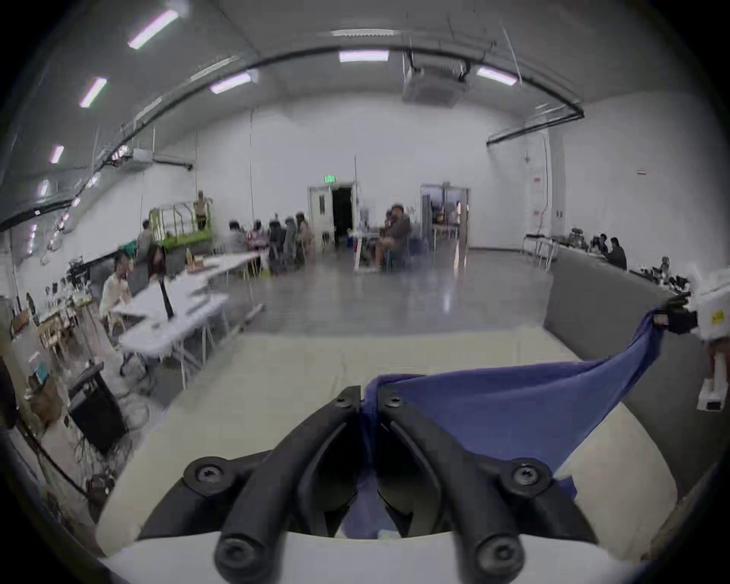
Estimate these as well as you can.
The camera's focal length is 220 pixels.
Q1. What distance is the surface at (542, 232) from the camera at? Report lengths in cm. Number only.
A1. 538

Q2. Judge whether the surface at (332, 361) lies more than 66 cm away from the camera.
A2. Yes.

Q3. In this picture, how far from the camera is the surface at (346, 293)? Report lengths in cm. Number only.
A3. 328

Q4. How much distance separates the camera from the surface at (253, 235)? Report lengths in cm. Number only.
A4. 423

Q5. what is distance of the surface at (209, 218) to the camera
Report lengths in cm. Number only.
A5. 602

